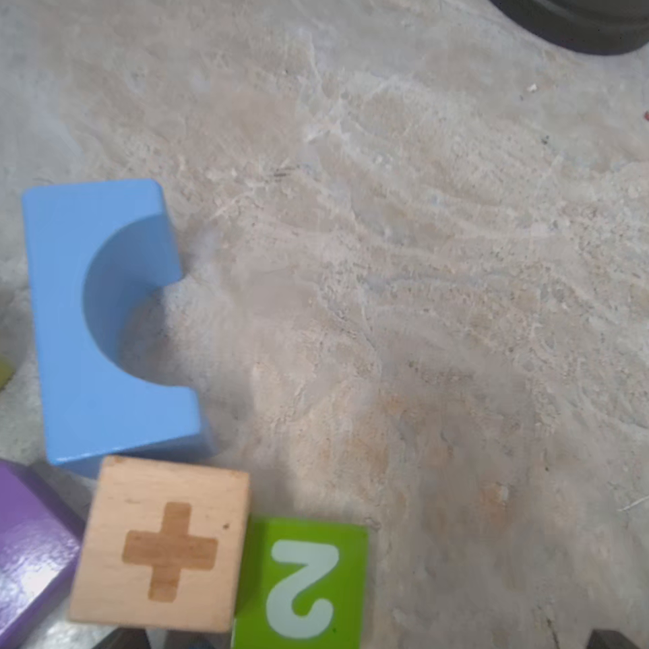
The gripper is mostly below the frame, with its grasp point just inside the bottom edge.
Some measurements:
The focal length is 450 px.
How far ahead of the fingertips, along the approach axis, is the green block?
9 mm
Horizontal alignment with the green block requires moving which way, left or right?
left
